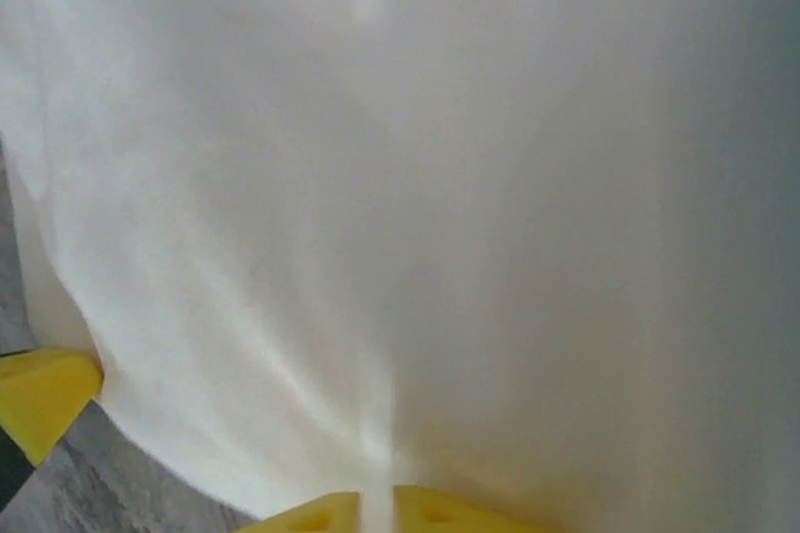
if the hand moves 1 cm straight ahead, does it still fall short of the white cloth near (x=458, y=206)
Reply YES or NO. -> YES
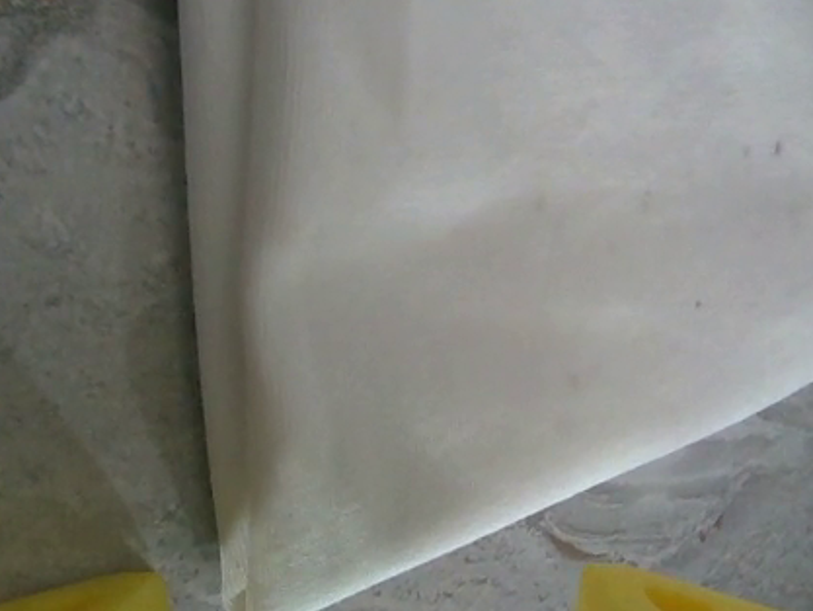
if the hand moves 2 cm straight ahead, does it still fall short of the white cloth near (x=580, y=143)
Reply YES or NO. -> YES
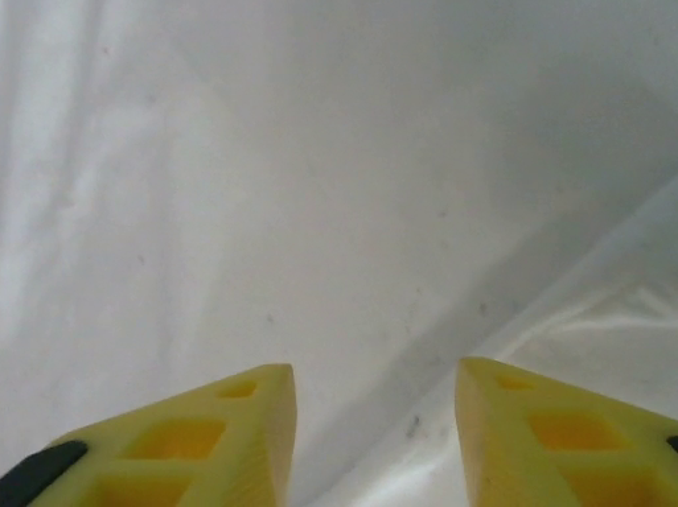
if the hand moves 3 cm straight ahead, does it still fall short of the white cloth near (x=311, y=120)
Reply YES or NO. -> YES
